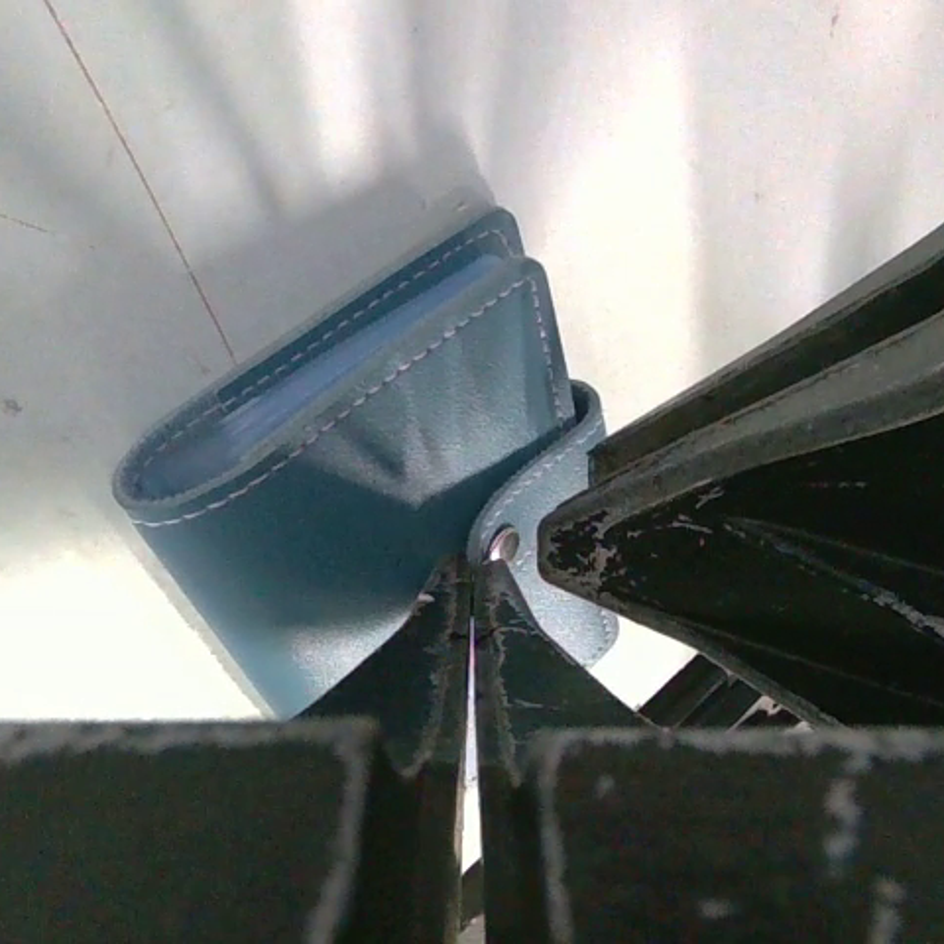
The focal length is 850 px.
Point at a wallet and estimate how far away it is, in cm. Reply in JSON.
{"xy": [376, 457], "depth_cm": 12.7}
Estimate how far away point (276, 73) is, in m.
0.11
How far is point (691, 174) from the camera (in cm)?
17.4
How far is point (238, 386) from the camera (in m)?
0.12
